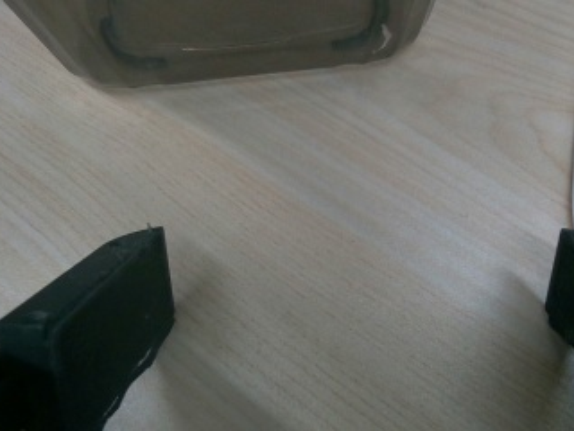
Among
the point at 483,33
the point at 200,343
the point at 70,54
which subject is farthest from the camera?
the point at 483,33

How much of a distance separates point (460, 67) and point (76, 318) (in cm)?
13.2

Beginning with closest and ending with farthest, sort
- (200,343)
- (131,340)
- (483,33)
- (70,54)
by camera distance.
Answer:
(131,340)
(200,343)
(70,54)
(483,33)

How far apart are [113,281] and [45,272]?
0.054 meters

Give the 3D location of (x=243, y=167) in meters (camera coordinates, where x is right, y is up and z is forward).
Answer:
(-0.013, 0.014, 0.117)

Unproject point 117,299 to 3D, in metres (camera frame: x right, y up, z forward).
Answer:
(-0.027, -0.014, 0.066)

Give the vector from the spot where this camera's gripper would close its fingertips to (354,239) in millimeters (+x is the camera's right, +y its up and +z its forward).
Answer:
(-1, 0, -7)

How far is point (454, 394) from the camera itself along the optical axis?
0.278 ft

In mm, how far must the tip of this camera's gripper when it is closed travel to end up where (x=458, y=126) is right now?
49

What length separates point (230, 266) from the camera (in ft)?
0.339

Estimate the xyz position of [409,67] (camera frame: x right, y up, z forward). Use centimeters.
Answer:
(4.2, 5.1, 13.0)

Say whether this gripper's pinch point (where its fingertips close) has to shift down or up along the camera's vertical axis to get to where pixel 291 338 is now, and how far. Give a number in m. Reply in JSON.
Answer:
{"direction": "down", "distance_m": 0.023}

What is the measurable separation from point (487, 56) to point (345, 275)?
9.5 cm

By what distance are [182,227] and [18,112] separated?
72 mm

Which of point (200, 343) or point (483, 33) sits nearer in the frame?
point (200, 343)

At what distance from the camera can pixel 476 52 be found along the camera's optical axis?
0.131 meters

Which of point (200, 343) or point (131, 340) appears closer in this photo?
point (131, 340)

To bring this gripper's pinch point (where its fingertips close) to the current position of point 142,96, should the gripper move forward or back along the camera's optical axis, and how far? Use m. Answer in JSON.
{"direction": "forward", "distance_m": 0.022}

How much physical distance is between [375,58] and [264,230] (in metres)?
0.072

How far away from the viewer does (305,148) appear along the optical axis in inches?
4.65

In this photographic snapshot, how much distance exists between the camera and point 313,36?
12.0 centimetres

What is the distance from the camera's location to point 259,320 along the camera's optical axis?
9.6cm

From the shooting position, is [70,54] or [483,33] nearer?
[70,54]

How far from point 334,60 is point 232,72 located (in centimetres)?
3.4

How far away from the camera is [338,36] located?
12.1cm

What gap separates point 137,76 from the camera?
0.410 ft

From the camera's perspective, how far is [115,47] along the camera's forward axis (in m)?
0.113
